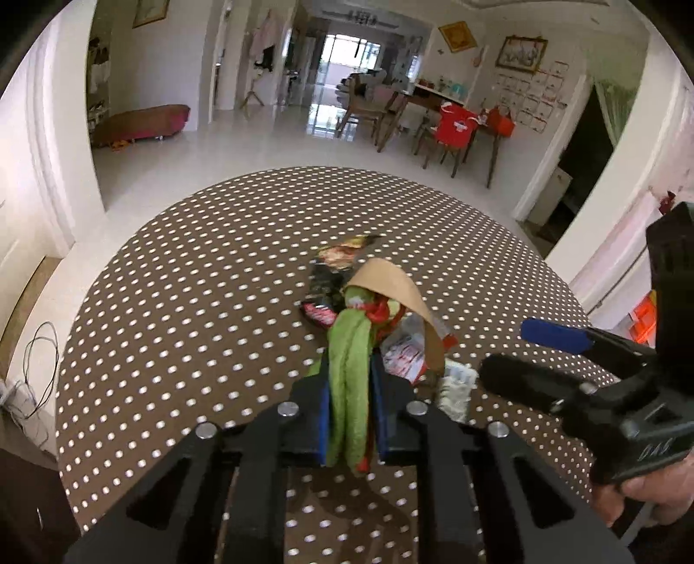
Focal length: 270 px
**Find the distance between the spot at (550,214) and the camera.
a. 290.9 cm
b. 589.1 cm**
a.

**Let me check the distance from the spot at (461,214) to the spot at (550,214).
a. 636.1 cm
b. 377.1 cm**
b.

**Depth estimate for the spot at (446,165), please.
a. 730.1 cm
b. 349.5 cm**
b.

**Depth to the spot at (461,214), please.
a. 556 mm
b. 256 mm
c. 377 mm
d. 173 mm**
c.

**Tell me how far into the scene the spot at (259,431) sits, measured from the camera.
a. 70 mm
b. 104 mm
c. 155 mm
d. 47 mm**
a.

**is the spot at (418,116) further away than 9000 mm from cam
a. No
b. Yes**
a.

